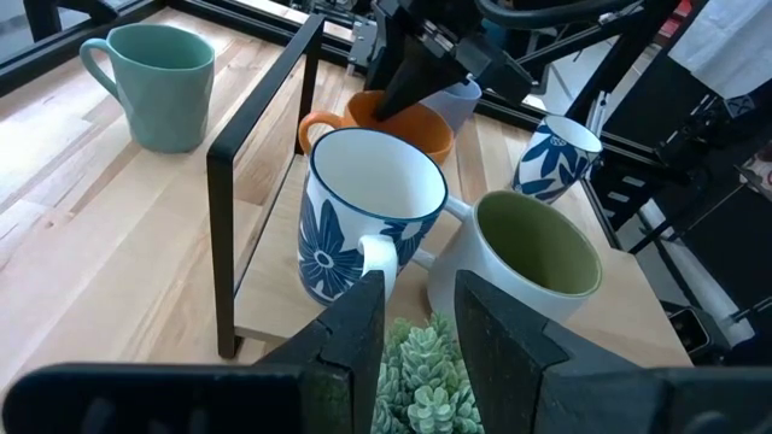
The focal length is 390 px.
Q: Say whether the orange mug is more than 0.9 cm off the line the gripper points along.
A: Yep
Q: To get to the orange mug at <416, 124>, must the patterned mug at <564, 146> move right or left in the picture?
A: Left
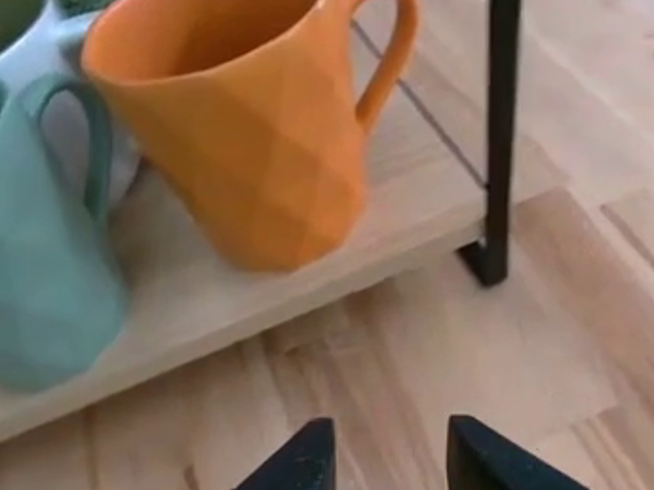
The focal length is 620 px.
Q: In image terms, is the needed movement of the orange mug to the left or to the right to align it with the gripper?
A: Right
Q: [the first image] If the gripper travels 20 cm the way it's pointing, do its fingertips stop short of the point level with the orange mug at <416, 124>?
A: Yep
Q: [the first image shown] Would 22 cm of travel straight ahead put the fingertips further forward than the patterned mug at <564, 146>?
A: Nope
